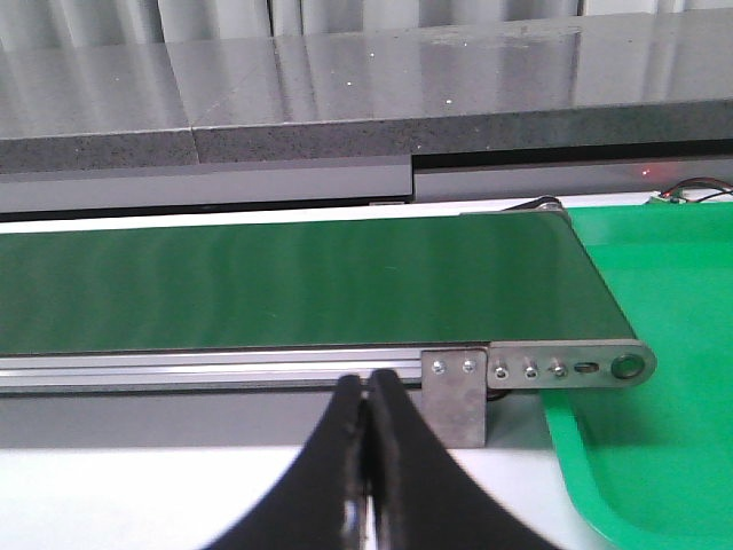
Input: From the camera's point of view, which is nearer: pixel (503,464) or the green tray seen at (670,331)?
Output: Pixel (503,464), it seems.
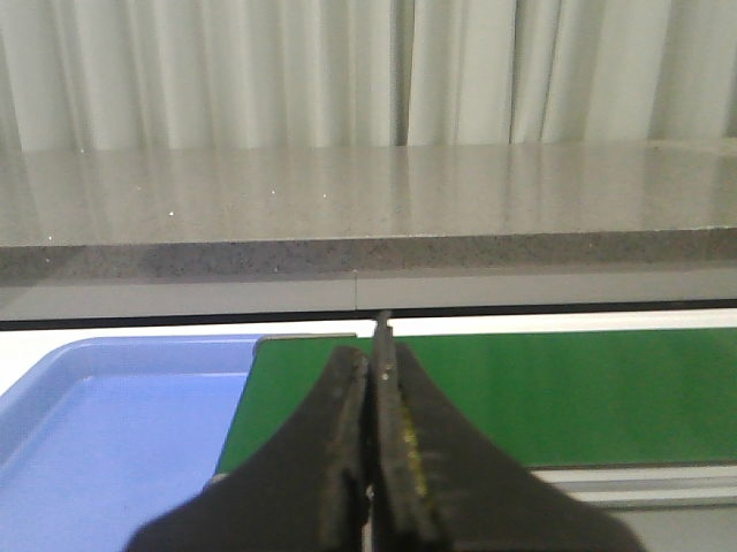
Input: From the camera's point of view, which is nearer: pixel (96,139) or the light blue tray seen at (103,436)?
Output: The light blue tray seen at (103,436), it seems.
